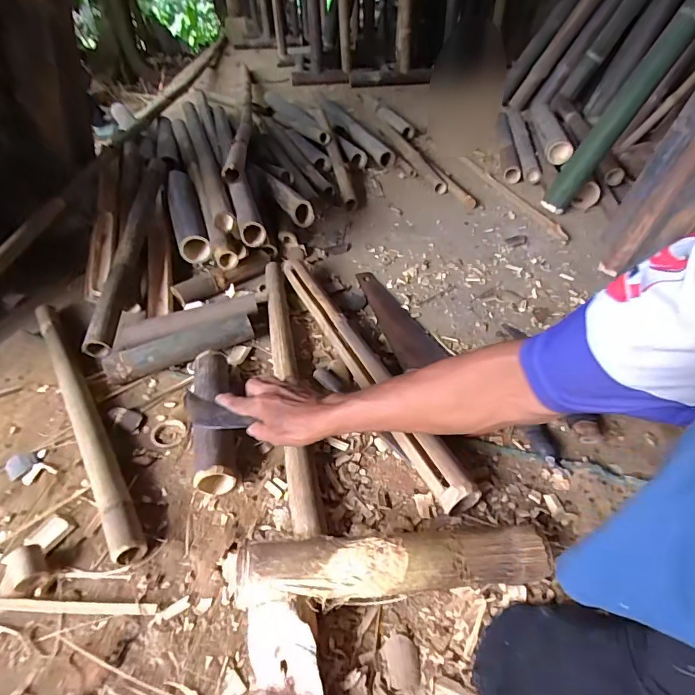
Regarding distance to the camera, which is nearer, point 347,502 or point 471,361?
point 471,361

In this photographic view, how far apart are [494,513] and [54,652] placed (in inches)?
21.39

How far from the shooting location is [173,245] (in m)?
1.021

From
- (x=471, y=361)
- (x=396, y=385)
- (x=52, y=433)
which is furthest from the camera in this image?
(x=52, y=433)

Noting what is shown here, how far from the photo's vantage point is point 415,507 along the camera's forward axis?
1.937 feet

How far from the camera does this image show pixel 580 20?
5.548 ft

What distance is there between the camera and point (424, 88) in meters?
2.386

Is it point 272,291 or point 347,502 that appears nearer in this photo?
point 347,502

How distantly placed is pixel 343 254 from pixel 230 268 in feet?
0.934

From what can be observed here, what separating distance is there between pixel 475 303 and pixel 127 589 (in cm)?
77.5

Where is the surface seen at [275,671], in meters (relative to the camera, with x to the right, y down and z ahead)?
(-0.073, 0.329, 0.437)

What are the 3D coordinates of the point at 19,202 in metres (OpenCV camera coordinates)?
(-0.806, -0.357, 1.059)

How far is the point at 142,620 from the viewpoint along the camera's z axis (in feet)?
1.630

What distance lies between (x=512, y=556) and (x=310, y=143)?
4.603 ft

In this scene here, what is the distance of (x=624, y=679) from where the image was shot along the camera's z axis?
0.402 meters

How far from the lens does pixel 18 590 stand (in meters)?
0.511

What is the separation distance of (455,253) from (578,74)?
1185 millimetres

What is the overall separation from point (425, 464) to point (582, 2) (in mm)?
1997

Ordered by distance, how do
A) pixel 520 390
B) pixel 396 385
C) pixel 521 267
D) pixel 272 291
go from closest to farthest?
1. pixel 520 390
2. pixel 396 385
3. pixel 272 291
4. pixel 521 267

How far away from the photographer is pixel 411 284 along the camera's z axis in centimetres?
97.9

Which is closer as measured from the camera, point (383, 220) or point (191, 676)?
point (191, 676)

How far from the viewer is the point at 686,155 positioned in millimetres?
842

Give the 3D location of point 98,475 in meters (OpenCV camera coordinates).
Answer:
(-0.341, 0.175, 0.589)
